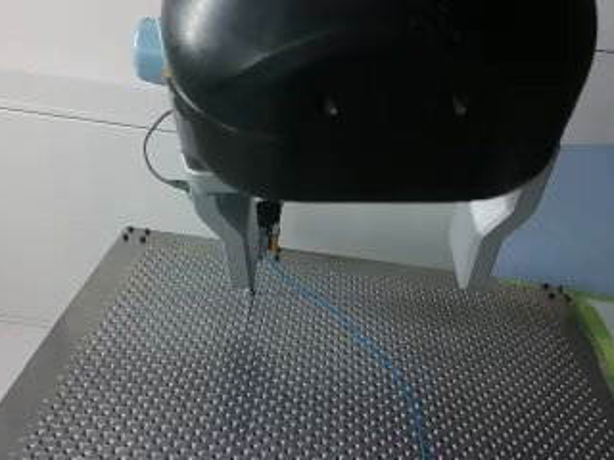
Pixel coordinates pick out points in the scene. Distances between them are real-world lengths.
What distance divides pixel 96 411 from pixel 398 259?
39.32 inches

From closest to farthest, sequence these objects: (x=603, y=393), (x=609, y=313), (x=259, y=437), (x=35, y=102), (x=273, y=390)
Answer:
(x=259, y=437) < (x=273, y=390) < (x=603, y=393) < (x=609, y=313) < (x=35, y=102)

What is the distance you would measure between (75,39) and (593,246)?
132.7 cm

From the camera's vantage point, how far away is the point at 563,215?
4.148ft

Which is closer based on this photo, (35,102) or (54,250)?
(35,102)

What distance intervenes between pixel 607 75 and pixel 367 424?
124.8 cm

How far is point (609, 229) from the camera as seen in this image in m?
1.233

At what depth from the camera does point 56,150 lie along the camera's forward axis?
4.933ft

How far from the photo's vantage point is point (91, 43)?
1516 millimetres

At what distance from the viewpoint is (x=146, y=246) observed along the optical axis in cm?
102.9

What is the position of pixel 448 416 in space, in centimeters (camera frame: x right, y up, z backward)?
(18.3, -24.3, -74.9)

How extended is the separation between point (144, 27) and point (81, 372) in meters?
0.436

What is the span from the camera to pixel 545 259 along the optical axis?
1.172 metres

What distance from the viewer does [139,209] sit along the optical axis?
1.566m

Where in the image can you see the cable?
(398, 374)

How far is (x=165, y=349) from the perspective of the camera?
79.7cm

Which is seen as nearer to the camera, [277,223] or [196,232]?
[277,223]

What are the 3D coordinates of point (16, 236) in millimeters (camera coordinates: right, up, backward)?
(-809, -19, -1639)
